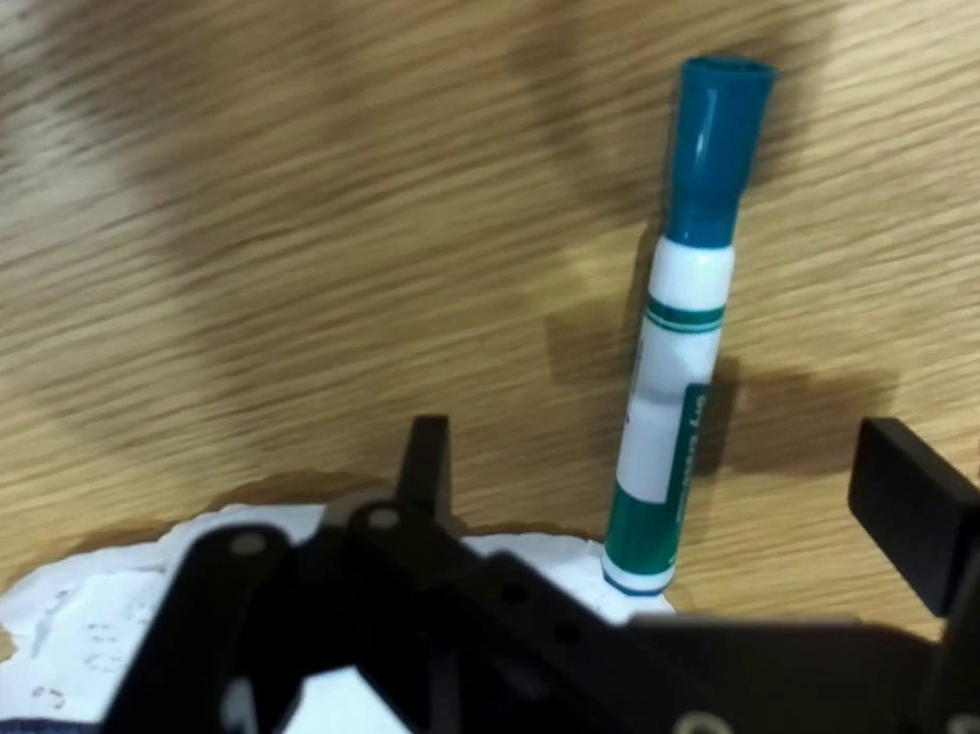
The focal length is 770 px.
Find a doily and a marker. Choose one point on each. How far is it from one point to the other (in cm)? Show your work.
Doily: pixel (72, 615), depth: about 23.9 cm
Marker: pixel (724, 83), depth: about 13.7 cm
Offset across the image: about 21.6 cm
Depth offset = 23.9 - 13.7 = 10.2 cm
Distance = sqrt(offset across the image^2 + depth offset^2) = sqrt(21.6^2 + 10.2^2) = 23.9 cm
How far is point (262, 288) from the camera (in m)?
0.178
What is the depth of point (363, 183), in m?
0.164
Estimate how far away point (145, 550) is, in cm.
22.2
